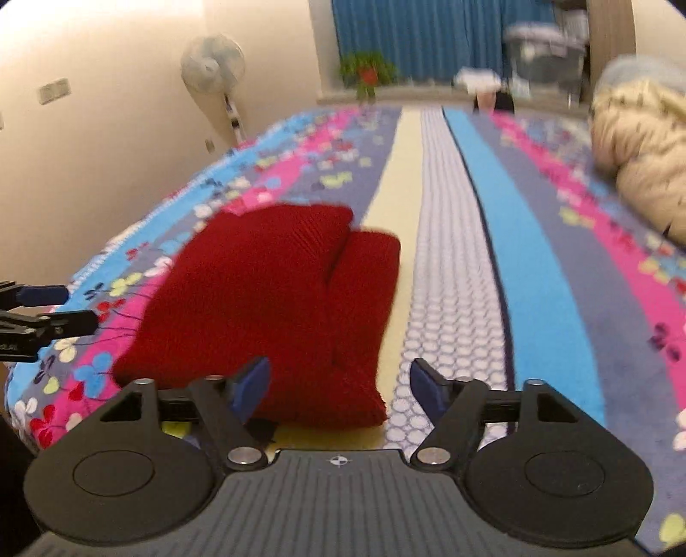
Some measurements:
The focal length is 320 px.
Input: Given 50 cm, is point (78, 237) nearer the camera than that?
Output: No.
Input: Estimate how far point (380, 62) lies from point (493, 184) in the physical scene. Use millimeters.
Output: 1816 mm.
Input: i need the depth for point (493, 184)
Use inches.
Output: 24.2 in.
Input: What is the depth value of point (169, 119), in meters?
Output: 1.600 m.
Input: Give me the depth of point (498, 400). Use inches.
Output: 3.1 in.
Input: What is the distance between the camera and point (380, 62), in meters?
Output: 1.834 m.
